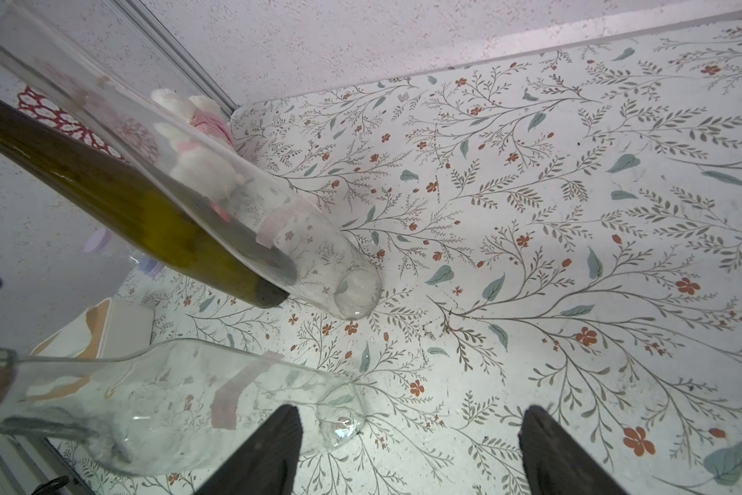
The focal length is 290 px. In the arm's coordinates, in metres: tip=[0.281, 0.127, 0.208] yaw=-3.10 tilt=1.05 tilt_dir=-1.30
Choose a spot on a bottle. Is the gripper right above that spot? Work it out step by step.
Bottle: at (92, 179)
Going straight down, the gripper lands at: (499, 438)
Error right in the image ~ -0.272 m
Error up in the image ~ 0.168 m
Image right, in the arm's axes = (cos(yaw), sin(yaw)) = (cos(-3.10), sin(-3.10)) = (-0.999, -0.042)
Image up, in the arm's axes = (-sin(yaw), cos(yaw)) = (0.042, -0.999)
Move = error right * image right + error up * image up = -0.272 * (-0.999, -0.042) + 0.168 * (0.042, -0.999) = (0.279, -0.156) m
New position = tip + move = (0.281, 0.127) + (0.279, -0.156) = (0.560, -0.029) m
Distance to move = sqrt(0.279**2 + (-0.156)**2) = 0.320 m
Lined up (within 0.02 m)? 0.320 >= 0.02, so no
